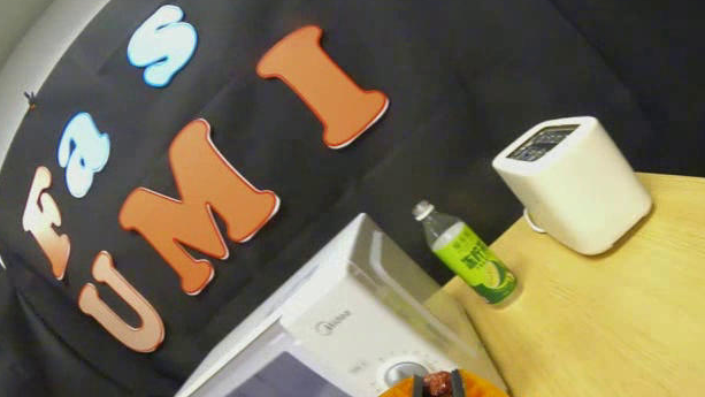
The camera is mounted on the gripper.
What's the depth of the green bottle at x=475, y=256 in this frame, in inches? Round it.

19 inches

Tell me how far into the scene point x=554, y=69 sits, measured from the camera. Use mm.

676 millimeters

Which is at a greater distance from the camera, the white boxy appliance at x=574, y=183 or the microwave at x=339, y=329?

The white boxy appliance

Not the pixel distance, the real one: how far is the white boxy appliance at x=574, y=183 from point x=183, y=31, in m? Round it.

0.89 meters

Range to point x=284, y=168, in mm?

752 millimeters

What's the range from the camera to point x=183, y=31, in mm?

741 millimeters

